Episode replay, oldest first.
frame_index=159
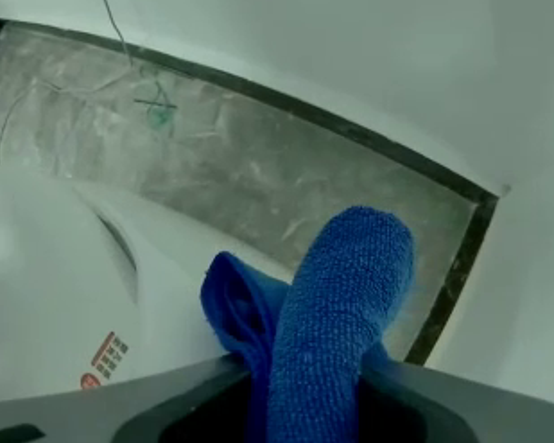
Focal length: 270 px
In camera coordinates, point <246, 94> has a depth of 27.0 inches.
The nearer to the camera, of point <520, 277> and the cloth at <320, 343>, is the cloth at <320, 343>.
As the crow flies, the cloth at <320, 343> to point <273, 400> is 0.9 inches.
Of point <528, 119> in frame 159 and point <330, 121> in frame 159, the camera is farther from point <330, 121> in frame 159.
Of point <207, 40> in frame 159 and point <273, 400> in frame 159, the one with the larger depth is point <207, 40> in frame 159.
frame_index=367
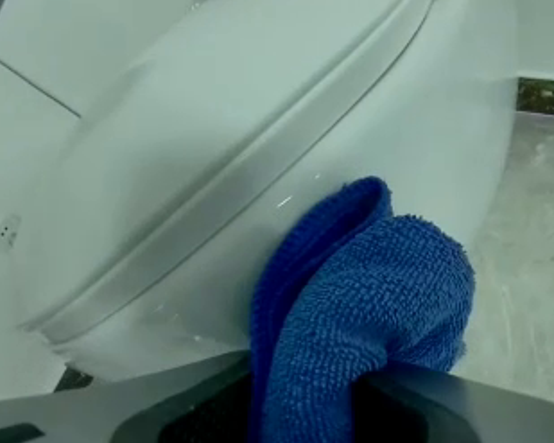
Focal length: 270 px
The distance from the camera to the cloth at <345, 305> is 3.1 inches.
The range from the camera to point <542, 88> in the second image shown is 16.4 inches.
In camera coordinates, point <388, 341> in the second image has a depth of 3.1 inches.
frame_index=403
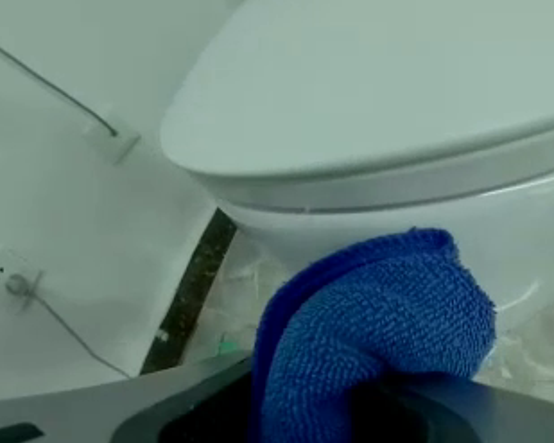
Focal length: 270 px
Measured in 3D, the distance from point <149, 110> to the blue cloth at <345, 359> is 27.2 inches.
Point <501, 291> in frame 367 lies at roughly 13.8 inches from the camera.
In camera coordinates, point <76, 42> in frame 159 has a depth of 34.1 inches.
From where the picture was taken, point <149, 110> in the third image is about 23.6 inches away.
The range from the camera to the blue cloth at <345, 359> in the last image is 2.8 inches.
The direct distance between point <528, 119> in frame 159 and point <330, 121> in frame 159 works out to 16.1 inches.
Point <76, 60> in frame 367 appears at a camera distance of 21.9 inches.
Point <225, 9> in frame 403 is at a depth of 29.8 inches.
